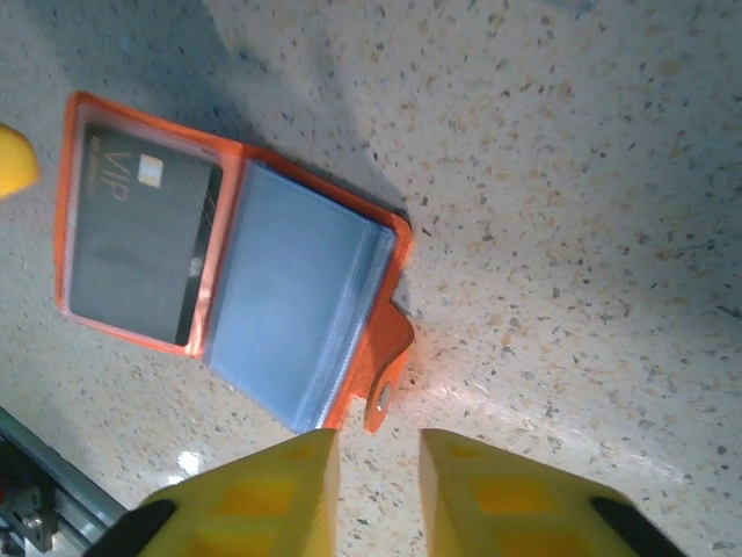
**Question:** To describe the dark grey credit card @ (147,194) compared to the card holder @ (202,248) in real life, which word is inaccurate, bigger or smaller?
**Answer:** bigger

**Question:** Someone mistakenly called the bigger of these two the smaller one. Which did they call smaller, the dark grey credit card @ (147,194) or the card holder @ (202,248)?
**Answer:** the card holder

